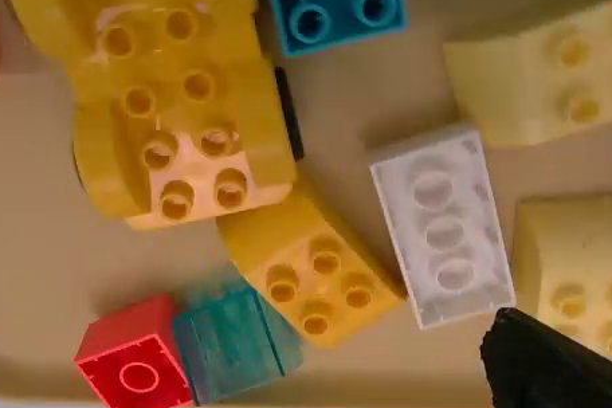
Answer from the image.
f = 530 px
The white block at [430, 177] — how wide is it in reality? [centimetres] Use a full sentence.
To grasp the white block at [430, 177], the gripper must open about 3.2 cm.

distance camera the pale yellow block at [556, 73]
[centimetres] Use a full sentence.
The distance between the lens and the pale yellow block at [556, 73] is 13.5 cm.

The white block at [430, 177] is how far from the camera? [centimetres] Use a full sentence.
The range from the camera to the white block at [430, 177] is 15.6 cm.

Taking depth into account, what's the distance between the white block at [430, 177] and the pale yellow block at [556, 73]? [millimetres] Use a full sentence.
In the real scene, the white block at [430, 177] and the pale yellow block at [556, 73] are separated by 43 mm, point to point.

